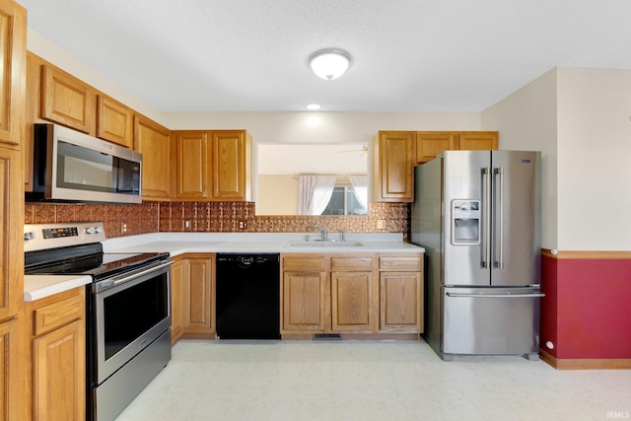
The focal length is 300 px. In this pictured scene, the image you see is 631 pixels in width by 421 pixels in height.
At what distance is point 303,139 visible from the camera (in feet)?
11.5

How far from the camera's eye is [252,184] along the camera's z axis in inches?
139

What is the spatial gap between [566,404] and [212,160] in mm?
3497

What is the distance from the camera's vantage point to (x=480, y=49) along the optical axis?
7.09ft

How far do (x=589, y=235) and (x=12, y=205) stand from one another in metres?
3.68

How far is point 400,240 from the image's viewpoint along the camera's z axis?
11.4 ft

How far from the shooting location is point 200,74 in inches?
101

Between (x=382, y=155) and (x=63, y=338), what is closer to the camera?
(x=63, y=338)

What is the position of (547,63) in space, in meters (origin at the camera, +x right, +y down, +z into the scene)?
(1.86, -1.18, 2.37)

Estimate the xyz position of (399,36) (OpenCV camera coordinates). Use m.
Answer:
(0.57, -1.17, 1.99)

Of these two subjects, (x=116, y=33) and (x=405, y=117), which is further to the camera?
(x=405, y=117)

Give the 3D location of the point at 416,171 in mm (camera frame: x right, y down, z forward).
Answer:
(1089, -425, 3193)

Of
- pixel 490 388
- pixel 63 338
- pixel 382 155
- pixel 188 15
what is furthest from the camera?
pixel 382 155

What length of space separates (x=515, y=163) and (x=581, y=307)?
1.27 metres

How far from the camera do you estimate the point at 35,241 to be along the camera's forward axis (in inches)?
75.8

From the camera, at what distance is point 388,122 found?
11.5ft

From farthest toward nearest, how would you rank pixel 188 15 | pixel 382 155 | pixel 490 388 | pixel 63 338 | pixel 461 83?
pixel 382 155 > pixel 461 83 > pixel 490 388 > pixel 188 15 > pixel 63 338

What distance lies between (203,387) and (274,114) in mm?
2804

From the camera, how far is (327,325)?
284 cm

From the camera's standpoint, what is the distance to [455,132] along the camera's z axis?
321 cm

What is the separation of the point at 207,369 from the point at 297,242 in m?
1.55

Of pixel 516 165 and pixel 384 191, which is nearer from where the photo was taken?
pixel 516 165

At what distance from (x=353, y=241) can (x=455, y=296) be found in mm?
1255
